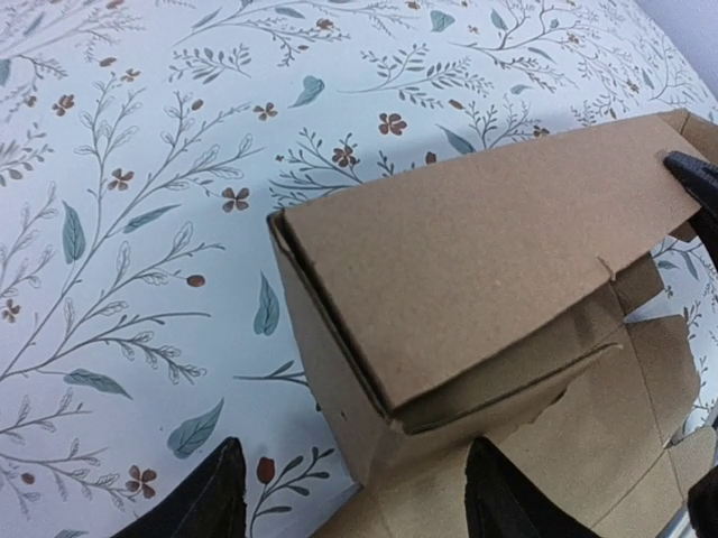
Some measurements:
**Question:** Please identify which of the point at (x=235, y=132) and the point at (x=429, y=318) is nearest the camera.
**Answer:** The point at (x=429, y=318) is closer to the camera.

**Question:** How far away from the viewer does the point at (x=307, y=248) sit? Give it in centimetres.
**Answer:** Estimated at 7.1 cm.

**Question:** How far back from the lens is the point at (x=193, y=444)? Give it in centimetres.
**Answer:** I'd say 13.4 cm.

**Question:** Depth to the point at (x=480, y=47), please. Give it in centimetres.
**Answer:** Roughly 24.0 cm.

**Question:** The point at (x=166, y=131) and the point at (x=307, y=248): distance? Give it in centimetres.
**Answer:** About 15.2 cm.

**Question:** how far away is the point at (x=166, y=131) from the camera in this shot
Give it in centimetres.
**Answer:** Looks like 17.5 cm.

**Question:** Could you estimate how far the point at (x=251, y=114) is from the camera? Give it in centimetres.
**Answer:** The point at (x=251, y=114) sits about 18.6 cm away.

